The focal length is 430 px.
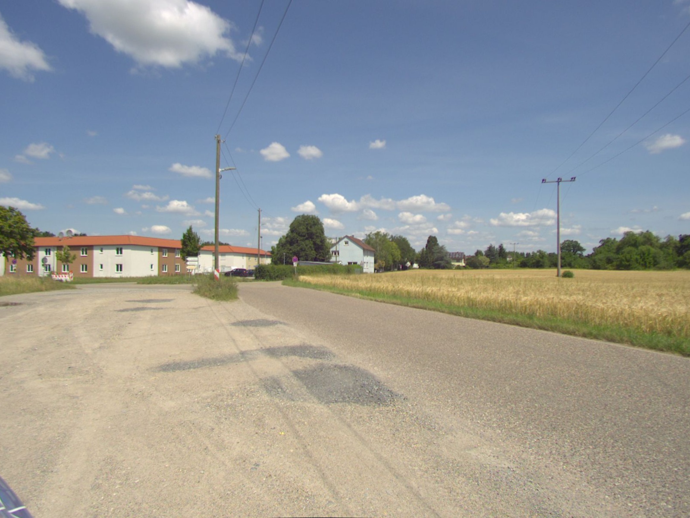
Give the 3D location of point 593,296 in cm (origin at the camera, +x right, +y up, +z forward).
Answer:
(627, -92, 1124)

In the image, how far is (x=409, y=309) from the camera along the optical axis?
1402 centimetres

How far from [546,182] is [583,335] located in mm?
54411

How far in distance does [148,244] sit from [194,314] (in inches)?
2755

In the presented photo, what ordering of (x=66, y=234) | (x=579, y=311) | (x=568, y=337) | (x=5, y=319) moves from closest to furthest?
(x=568, y=337) < (x=579, y=311) < (x=5, y=319) < (x=66, y=234)

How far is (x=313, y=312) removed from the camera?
43.3ft

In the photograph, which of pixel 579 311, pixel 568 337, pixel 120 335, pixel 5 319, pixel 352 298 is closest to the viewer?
pixel 568 337

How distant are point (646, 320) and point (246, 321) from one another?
30.1 ft

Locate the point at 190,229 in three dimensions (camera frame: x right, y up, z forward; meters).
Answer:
(-18.37, 3.34, 50.14)

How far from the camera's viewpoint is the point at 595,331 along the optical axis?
8.19 m

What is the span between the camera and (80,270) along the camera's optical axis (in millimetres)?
72320

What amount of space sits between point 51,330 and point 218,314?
4.66m

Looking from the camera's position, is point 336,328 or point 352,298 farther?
point 352,298

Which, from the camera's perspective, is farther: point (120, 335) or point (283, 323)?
point (283, 323)

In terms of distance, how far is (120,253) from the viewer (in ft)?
231

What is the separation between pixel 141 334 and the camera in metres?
9.54

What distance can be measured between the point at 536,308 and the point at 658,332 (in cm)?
366

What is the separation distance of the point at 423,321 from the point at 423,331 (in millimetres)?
1602

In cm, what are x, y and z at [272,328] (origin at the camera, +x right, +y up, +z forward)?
(-168, -156, 987)

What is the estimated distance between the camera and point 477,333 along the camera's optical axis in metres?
8.74

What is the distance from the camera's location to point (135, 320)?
40.8ft

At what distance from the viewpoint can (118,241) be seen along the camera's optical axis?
72.7 m

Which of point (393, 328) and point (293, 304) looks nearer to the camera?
point (393, 328)
